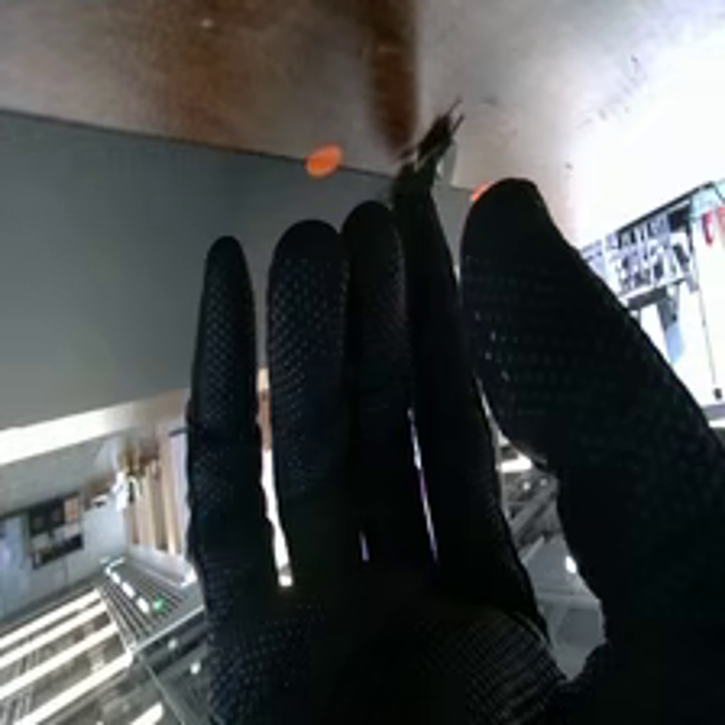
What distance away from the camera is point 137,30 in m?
0.078

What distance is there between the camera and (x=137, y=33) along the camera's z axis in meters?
0.079

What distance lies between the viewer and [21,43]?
7.3 cm

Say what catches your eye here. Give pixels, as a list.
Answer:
- dark sprig [438,140]

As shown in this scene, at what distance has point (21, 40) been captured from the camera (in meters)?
0.073
